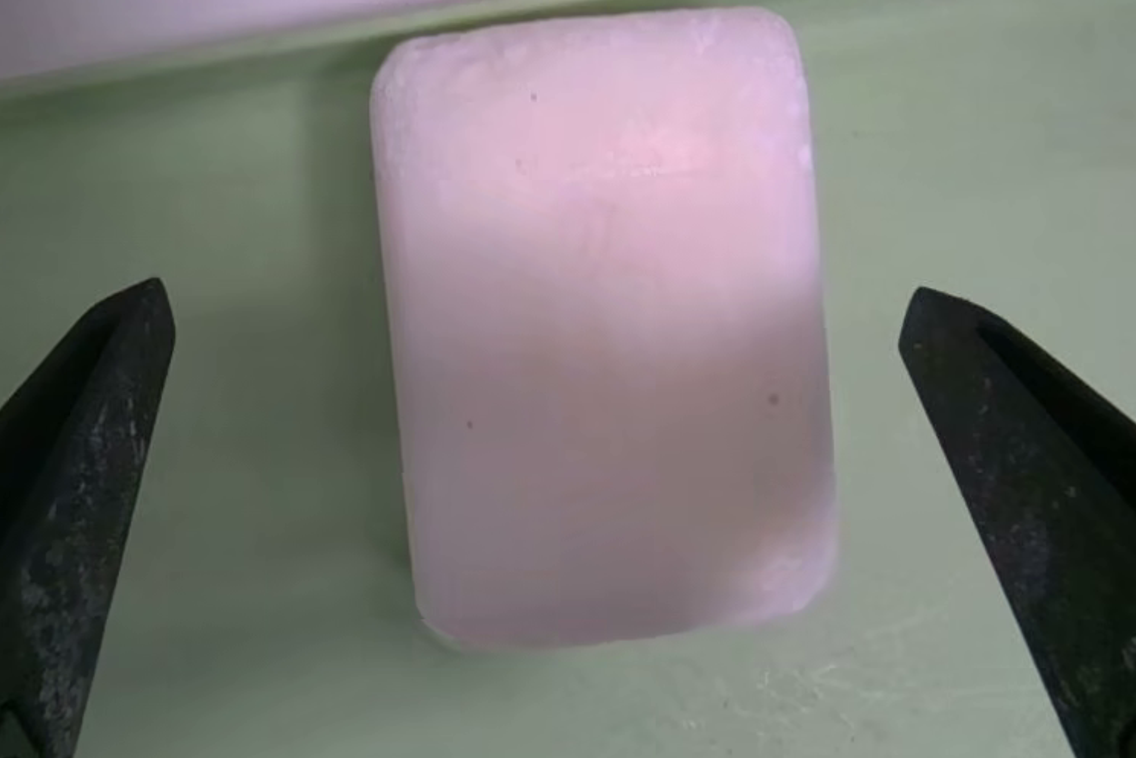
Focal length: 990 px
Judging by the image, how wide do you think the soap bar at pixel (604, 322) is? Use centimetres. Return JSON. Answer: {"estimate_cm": 6.0}
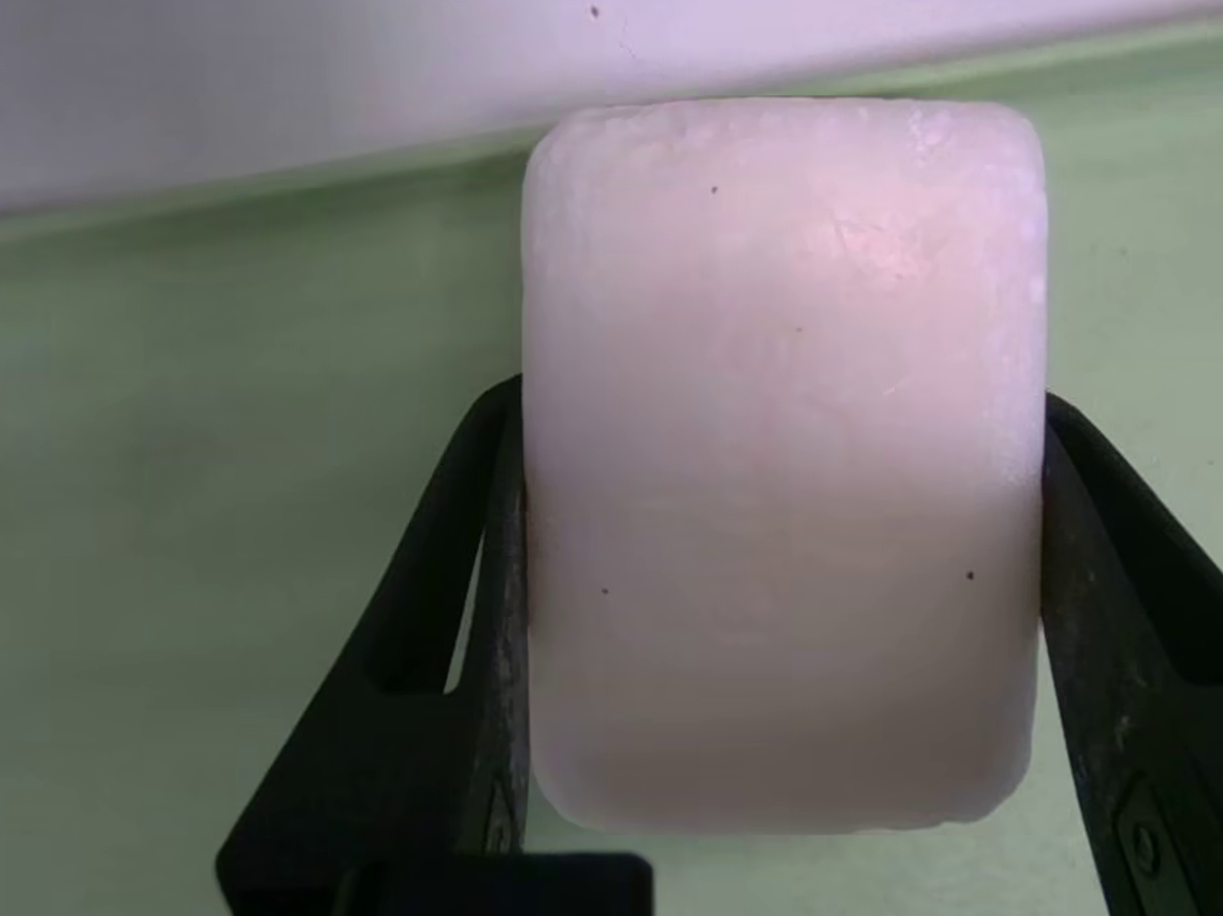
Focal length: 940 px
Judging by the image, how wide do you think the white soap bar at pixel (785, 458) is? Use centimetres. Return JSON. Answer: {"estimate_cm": 6.4}
